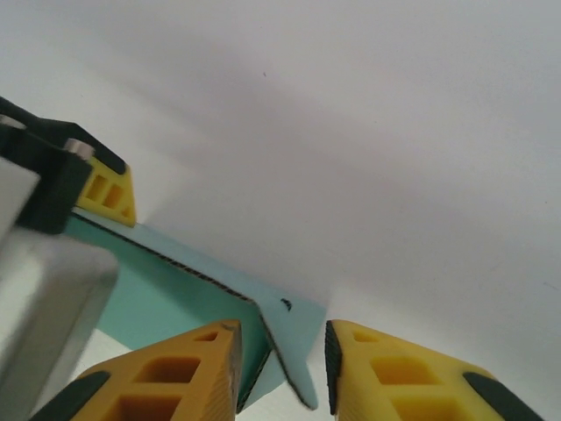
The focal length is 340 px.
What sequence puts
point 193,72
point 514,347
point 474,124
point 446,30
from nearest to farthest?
point 514,347 → point 474,124 → point 446,30 → point 193,72

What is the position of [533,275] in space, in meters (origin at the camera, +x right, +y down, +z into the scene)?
(0.152, 0.040, 0.205)

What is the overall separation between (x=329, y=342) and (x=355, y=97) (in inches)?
8.63

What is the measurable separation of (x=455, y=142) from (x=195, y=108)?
0.205 m

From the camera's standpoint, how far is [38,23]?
0.363 metres

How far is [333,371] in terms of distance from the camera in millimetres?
82

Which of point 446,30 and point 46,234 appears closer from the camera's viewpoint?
point 46,234

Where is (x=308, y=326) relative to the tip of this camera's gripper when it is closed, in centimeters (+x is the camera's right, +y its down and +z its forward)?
(1.6, 3.9, 12.6)

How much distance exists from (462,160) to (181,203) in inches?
8.10

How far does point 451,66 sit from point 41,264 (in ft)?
0.939

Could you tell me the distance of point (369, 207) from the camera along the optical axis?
23.7 centimetres

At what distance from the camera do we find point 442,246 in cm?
22.0

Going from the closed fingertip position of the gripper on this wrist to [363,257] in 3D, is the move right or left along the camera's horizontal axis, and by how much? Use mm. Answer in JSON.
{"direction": "right", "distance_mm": 53}

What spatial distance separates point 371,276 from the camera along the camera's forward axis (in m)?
0.223

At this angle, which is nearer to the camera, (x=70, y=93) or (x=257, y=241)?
(x=257, y=241)

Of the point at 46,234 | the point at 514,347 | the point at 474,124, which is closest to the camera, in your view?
the point at 46,234

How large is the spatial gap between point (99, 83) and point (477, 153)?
12.92 inches

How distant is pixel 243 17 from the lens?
12.24 inches

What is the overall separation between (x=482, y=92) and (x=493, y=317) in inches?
6.19

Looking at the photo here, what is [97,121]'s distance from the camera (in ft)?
1.003

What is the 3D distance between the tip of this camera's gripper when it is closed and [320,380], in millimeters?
136

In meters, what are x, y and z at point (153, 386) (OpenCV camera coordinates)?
(-0.023, 0.032, 0.061)

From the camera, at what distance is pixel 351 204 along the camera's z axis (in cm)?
24.0

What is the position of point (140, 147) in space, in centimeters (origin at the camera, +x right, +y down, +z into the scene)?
(-12.0, -5.2, 28.8)

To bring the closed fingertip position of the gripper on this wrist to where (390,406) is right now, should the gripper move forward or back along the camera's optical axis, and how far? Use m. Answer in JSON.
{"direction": "back", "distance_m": 0.036}

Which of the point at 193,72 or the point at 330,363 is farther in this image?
the point at 193,72

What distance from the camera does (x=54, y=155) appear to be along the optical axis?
7.1 cm
